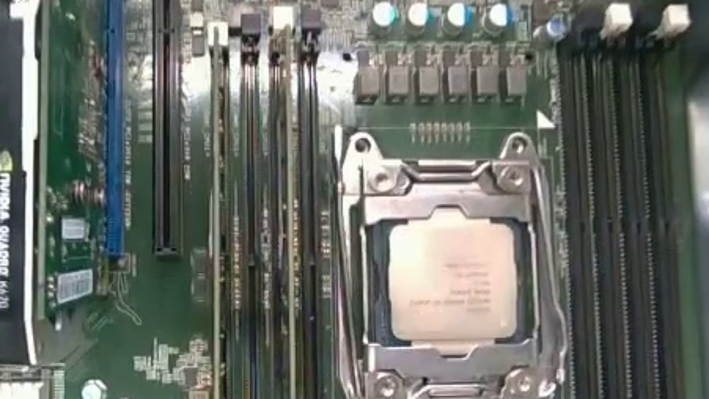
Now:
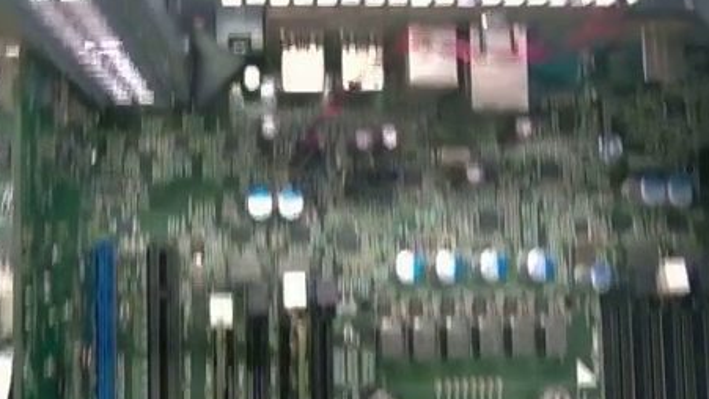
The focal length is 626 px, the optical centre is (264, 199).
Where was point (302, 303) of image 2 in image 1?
[290, 26]
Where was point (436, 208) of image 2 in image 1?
out of view
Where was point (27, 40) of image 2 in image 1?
out of view
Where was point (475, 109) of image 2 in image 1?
out of view
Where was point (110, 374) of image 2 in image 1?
[119, 112]
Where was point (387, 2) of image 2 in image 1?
out of view
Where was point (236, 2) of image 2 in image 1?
out of view
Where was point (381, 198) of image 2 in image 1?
out of view
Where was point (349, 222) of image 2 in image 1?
out of view
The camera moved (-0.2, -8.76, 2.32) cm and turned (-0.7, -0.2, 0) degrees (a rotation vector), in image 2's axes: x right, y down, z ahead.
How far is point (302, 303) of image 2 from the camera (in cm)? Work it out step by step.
Same point in image 1: (290, 26)
Lens distortion: small
Without the rotation = (290, 26) rotated by (0.7, 0.2, 0) degrees = (292, 18)
Disparity in y = 18 - 303 = -285 px
Pixels from centre = 18 - 199 = -181 px
Depth = (focal length * move down - pixels from centre * move ahead) / disparity = (626 * (-8.76) - (-181) * 2.32) / (-285) = (-5483.76 - (-419.92)) / (-285) = -5063.84 / (-285) = 17.8 cm
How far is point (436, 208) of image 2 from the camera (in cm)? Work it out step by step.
Same point in image 1: out of view, so can't triangulate
Depth ≈ 20.0 cm
